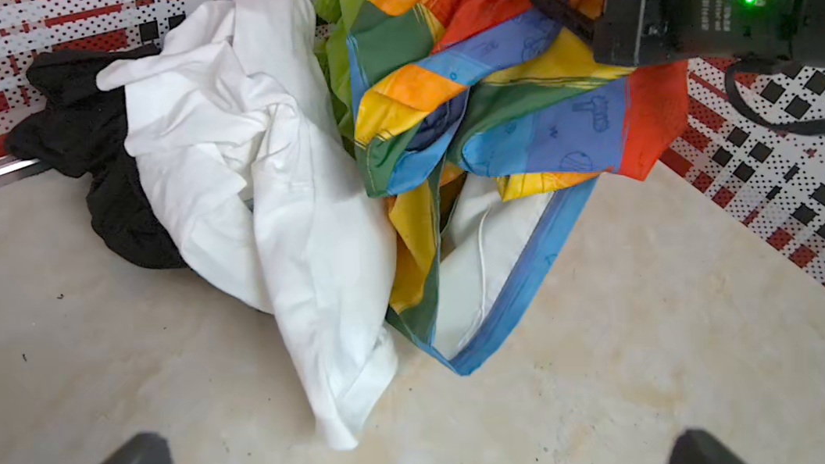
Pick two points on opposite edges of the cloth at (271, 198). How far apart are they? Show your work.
Physical span ≈ 34.7 cm
Opposite edges: (190, 13), (367, 415)
Span in pixels = sqrt((367 - 190)^2 + (415 - 13)^2) = 439 px
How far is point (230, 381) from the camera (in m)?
0.400
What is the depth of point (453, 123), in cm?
34.3
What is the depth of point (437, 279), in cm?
38.6
